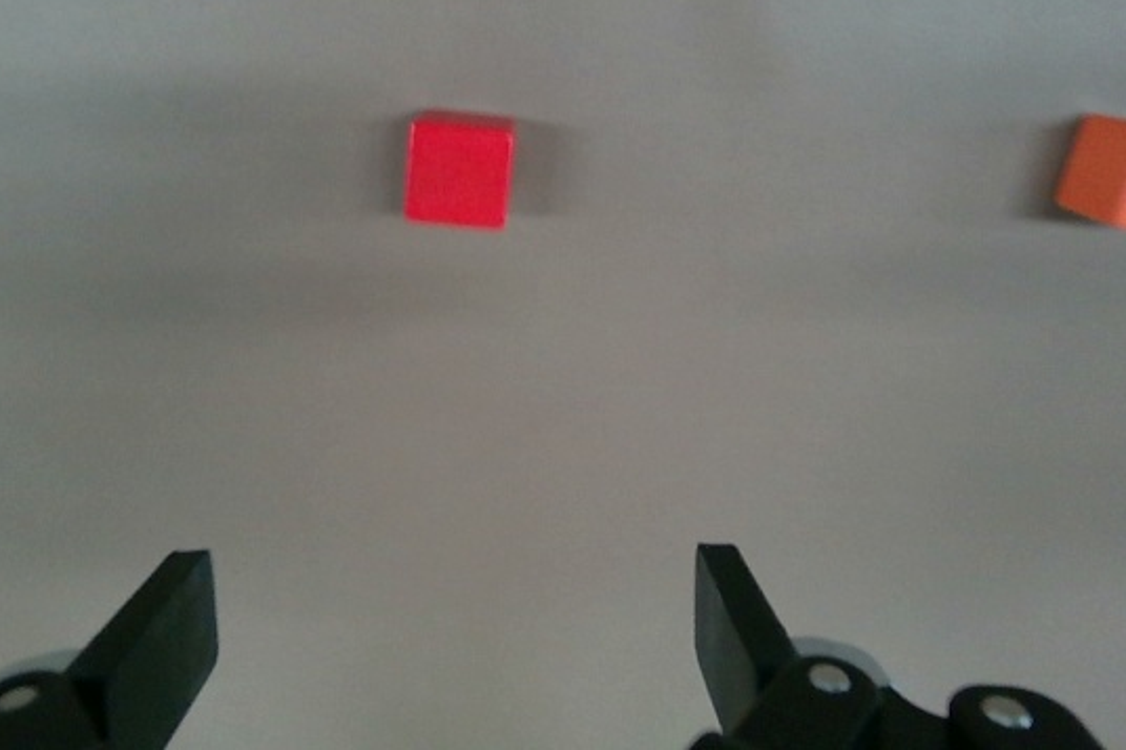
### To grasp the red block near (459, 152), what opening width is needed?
4.9 cm

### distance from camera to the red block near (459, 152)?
38.9 cm, roughly.

